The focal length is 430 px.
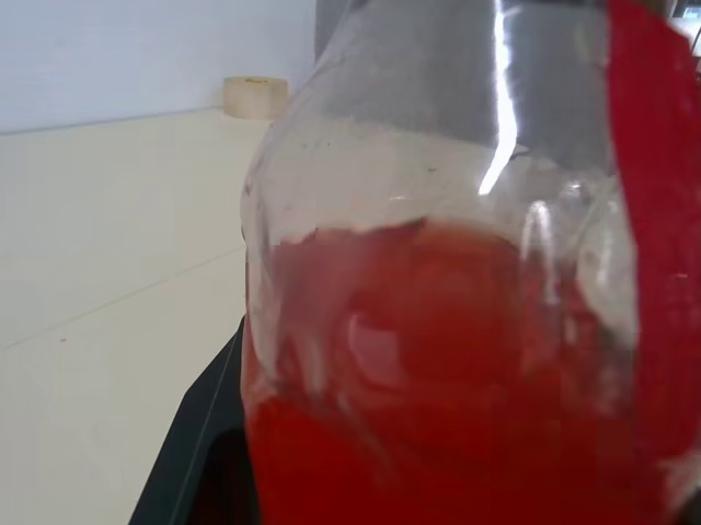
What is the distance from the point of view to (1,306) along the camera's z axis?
23.5 centimetres

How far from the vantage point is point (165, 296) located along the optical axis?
0.251 metres

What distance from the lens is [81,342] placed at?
8.49 inches

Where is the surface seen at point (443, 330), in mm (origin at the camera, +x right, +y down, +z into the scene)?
(17, 12, 81)

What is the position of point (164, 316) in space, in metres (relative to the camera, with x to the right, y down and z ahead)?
(-0.102, 0.029, 0.236)

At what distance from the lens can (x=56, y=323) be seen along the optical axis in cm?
22.7

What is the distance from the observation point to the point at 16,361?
203mm

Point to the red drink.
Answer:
[438, 383]

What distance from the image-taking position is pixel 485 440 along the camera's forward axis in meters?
0.063

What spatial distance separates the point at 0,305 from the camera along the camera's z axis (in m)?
0.235

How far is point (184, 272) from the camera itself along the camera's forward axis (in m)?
0.272
